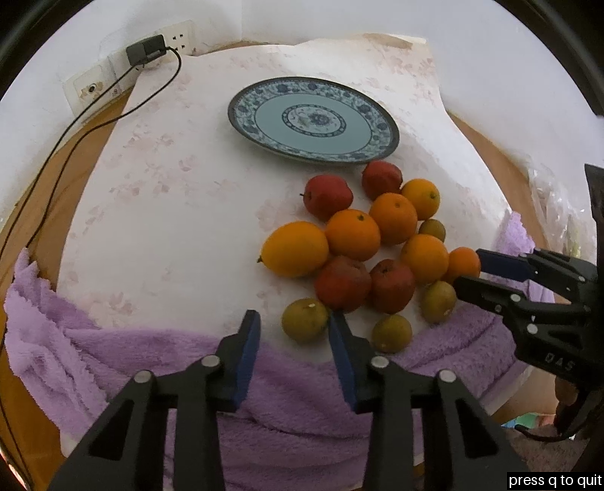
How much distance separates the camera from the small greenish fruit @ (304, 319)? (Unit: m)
0.112
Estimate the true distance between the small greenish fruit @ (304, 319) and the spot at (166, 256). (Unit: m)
0.101
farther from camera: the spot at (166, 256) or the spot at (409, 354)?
spot at (166, 256)
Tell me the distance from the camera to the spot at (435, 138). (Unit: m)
0.241
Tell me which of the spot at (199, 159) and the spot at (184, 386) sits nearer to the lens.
spot at (184, 386)
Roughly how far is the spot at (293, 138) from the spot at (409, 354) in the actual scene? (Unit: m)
0.196
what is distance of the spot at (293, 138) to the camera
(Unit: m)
0.192
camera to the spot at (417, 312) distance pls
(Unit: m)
0.138
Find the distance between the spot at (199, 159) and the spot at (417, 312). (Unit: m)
0.211
